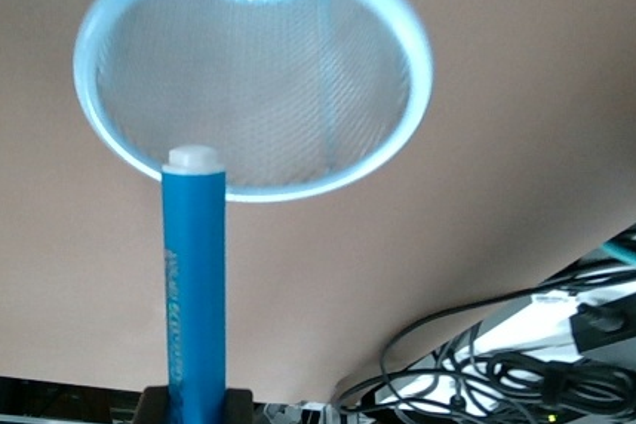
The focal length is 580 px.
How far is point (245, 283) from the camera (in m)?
0.460
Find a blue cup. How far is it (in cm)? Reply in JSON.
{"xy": [258, 51], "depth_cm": 21.3}
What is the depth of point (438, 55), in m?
0.251
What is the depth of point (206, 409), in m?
0.145
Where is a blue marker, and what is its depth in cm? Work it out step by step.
Location: (196, 349)
Edge pixels: (168, 358), (226, 358)
Size in the image = 226 - 168 = 58 px
Physical size ≈ 1.5 cm
Depth = focal length × physical size / size in the image = 580 × 1.5 / 58 = 15.0 cm
